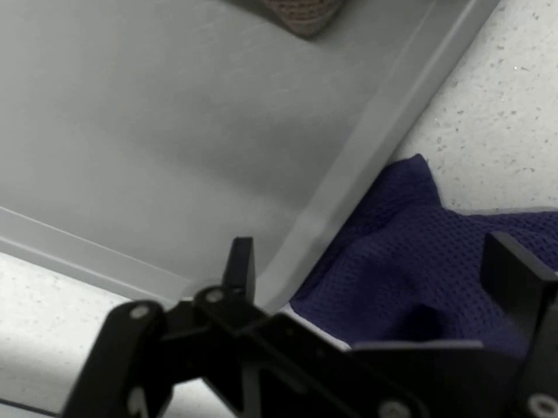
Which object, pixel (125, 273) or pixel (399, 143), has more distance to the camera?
pixel (125, 273)
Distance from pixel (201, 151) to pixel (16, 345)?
approximately 22.8 cm
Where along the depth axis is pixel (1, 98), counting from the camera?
approximately 23.0 cm
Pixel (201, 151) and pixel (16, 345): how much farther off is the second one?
approximately 9.2 cm
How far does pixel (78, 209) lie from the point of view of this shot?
approximately 26.3 cm
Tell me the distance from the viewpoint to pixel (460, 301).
approximately 22.0 cm
